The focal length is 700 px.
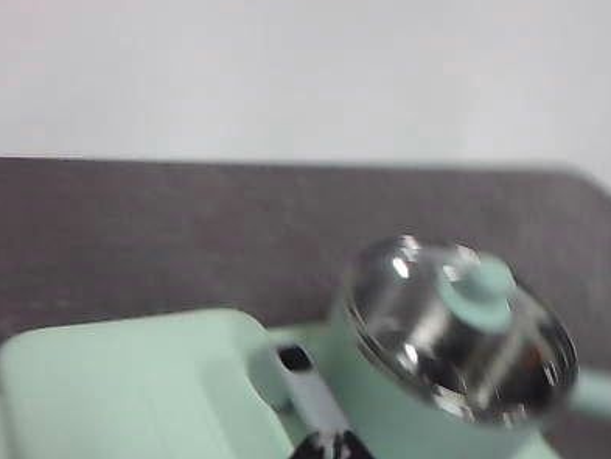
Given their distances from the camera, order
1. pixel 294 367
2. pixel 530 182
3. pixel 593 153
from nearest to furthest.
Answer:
pixel 294 367 < pixel 530 182 < pixel 593 153

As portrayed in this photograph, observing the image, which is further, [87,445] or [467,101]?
[467,101]

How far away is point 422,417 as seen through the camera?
385 millimetres

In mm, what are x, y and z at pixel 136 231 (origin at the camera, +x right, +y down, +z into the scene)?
(-155, 2, 653)

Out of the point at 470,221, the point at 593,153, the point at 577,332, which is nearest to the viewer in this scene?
the point at 577,332

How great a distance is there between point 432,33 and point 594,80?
31.8 centimetres

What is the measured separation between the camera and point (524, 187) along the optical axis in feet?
3.26

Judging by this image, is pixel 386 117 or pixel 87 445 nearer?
pixel 87 445

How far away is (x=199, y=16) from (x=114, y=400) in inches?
16.73

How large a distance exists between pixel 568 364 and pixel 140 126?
0.49 m

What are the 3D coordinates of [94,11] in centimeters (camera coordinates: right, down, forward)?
(-18.6, -19.1, 65.1)

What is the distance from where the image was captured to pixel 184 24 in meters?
0.69

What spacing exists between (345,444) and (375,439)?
31.2 cm

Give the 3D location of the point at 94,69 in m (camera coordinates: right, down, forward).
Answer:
(-0.196, -0.148, 0.681)

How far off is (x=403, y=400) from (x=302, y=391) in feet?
0.19

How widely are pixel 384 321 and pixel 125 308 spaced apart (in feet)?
0.70

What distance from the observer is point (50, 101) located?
0.68 m

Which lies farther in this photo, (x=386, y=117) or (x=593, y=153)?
(x=593, y=153)

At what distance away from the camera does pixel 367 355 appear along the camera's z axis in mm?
397

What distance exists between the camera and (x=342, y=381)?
1.365ft

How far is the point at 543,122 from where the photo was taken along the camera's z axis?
3.348 ft

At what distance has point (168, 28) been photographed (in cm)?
68.9

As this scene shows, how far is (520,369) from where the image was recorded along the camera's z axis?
1.553 ft
